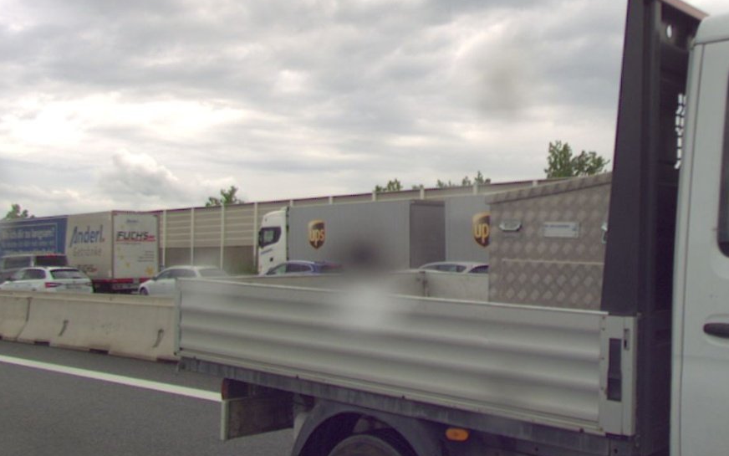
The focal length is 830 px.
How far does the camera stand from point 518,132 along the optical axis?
129 inches

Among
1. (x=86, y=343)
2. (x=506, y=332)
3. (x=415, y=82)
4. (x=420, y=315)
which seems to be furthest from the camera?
(x=86, y=343)

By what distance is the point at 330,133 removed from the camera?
13.2 feet

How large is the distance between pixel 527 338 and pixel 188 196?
2.25 metres

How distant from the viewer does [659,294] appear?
2702mm

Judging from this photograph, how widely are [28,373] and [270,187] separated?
28.2 feet

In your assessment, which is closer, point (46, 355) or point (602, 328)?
point (602, 328)

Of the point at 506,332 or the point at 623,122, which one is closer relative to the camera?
the point at 506,332

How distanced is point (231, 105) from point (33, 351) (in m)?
11.2

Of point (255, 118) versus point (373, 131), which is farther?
point (255, 118)

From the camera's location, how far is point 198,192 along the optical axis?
4512mm

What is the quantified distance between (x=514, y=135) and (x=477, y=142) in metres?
0.15

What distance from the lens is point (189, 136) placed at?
14.8 feet

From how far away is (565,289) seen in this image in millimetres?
2971

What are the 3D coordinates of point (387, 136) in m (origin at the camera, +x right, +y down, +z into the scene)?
(0.11, -0.40, 3.72)

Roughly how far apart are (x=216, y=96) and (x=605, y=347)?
2433 mm

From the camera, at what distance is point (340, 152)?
12.7ft

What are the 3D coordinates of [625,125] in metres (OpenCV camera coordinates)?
(1.44, -0.54, 4.49)

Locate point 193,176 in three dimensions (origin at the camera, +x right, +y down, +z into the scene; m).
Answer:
(-0.90, -0.26, 4.54)

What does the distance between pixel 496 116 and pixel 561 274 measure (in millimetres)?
788

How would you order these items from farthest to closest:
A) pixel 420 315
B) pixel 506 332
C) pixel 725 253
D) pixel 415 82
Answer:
pixel 415 82 > pixel 420 315 > pixel 506 332 > pixel 725 253

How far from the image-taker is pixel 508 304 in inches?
124

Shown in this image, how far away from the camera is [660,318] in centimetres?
270
